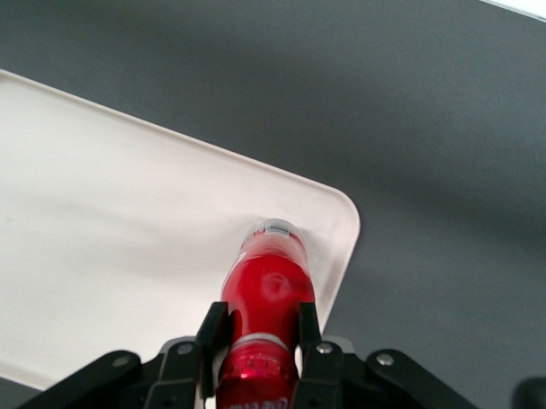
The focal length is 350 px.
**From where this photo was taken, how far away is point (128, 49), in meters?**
0.313 m

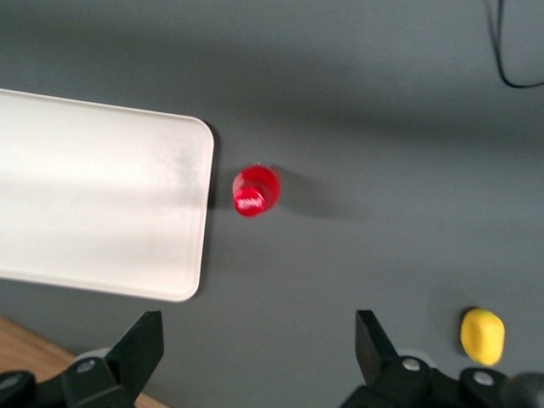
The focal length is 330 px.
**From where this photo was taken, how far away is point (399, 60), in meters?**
0.427 m

